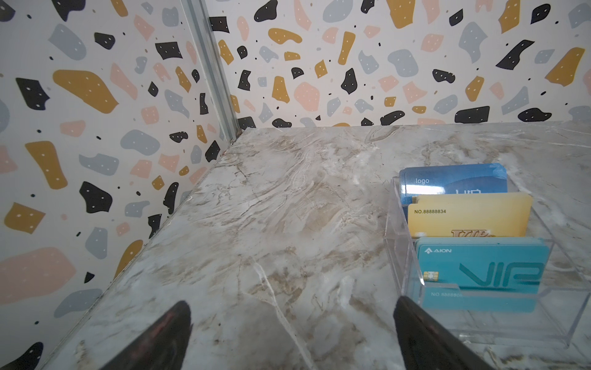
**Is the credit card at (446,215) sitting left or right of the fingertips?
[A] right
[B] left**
[A] right

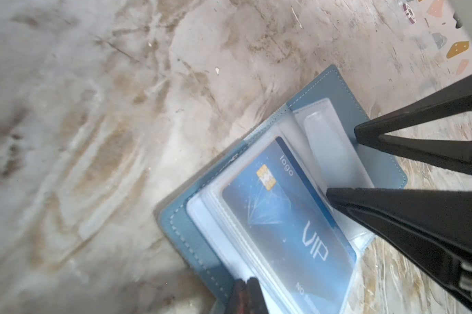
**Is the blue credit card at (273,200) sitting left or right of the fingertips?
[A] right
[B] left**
[A] right

